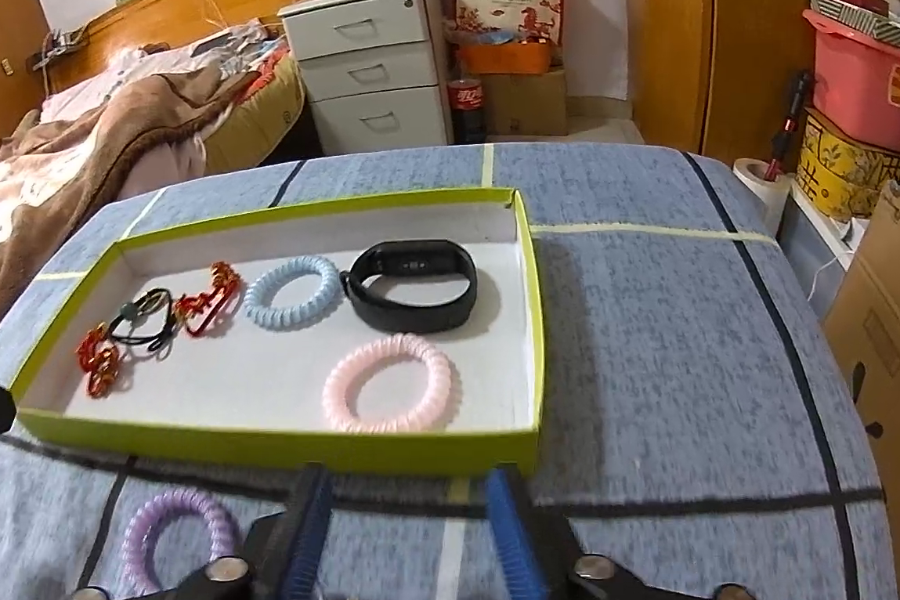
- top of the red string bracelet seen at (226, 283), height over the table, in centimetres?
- It reaches 1.6 centimetres.
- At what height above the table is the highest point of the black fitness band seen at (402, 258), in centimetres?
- It reaches 1.6 centimetres.
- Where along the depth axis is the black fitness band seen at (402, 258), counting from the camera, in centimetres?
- Roughly 24.0 centimetres.
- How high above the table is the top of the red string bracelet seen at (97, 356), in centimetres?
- Its top is 2.5 centimetres up.
